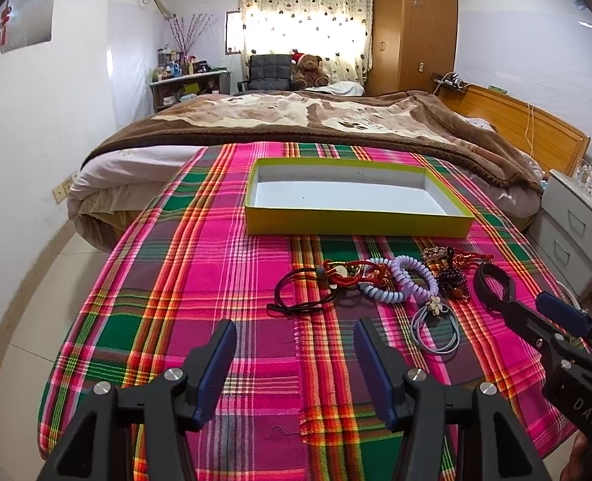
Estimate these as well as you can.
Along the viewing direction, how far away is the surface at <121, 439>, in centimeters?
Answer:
4.4 centimeters
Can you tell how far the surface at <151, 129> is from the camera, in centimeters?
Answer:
67.2 centimeters
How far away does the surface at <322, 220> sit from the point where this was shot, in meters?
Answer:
0.259 meters
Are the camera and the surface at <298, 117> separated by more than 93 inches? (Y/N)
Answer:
N
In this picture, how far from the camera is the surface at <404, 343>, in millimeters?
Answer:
172 millimeters
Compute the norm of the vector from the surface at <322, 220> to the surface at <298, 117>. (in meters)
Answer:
0.894 meters
